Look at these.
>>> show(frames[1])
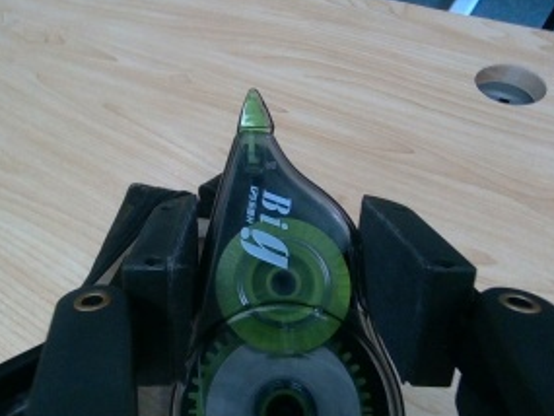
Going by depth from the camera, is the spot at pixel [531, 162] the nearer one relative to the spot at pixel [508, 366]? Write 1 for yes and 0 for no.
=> 0
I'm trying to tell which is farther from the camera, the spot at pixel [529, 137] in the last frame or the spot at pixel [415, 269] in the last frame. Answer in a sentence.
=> It's the spot at pixel [529, 137] in the last frame.
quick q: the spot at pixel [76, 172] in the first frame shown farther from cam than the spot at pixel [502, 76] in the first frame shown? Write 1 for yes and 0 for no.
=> 0
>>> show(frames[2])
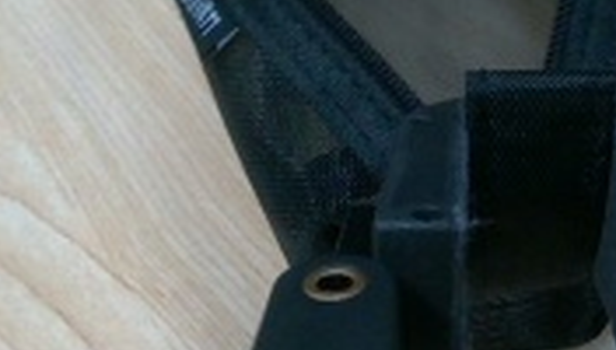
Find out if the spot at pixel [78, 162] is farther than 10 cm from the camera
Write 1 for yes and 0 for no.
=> 1
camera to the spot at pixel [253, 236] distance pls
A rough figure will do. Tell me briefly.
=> About 19 cm.
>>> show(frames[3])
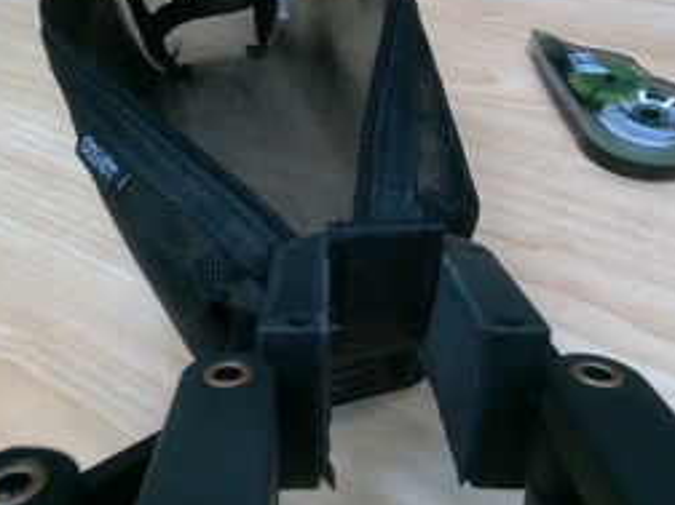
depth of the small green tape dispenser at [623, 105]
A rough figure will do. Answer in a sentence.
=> It's about 23 cm away.
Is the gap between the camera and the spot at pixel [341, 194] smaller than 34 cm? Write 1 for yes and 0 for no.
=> 1
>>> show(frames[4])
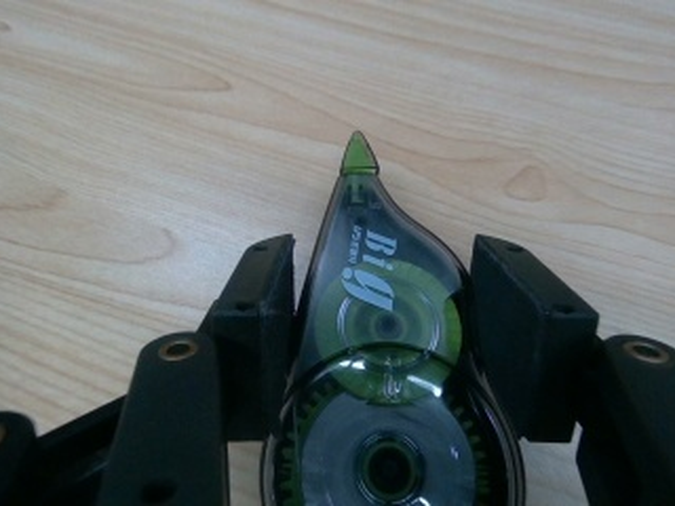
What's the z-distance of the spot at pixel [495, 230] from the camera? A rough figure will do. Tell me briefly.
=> Roughly 13 cm from the viewpoint.
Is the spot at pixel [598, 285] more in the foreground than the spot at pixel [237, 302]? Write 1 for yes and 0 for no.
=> 0
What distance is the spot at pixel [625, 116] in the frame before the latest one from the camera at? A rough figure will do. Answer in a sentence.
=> That's 22 cm.
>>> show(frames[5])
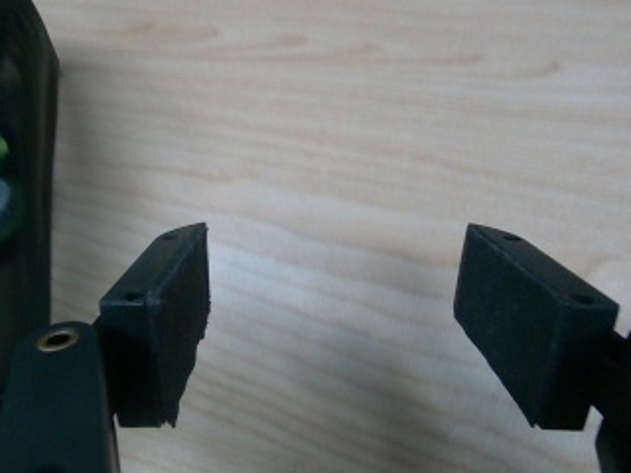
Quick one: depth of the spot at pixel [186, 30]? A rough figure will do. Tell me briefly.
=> 23 cm or so.
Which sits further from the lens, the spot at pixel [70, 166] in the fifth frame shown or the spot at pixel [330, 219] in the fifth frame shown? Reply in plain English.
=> Probably the spot at pixel [70, 166] in the fifth frame shown.
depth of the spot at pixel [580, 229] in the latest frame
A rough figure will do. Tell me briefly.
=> Roughly 15 cm from the viewpoint.
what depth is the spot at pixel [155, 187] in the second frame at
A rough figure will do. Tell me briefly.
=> 20 cm from the camera.
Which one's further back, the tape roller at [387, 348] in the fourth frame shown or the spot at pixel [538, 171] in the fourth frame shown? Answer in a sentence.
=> The farther one is the spot at pixel [538, 171] in the fourth frame shown.
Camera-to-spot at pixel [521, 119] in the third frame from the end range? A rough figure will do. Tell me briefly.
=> 25 cm, roughly.
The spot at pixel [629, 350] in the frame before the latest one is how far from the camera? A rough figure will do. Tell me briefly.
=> Close to 7 cm.
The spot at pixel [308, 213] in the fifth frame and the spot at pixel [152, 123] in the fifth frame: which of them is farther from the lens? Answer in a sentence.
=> I think the spot at pixel [152, 123] in the fifth frame.
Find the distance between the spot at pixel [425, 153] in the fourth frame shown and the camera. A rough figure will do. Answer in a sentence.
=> I'd estimate 15 cm.
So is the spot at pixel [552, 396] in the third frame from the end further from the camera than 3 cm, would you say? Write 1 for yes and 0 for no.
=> 1
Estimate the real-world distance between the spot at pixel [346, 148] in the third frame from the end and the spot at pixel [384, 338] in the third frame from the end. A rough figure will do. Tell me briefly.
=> About 14 cm.
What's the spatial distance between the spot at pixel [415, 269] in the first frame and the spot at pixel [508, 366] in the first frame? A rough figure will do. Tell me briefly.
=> About 2 cm, straight-line.
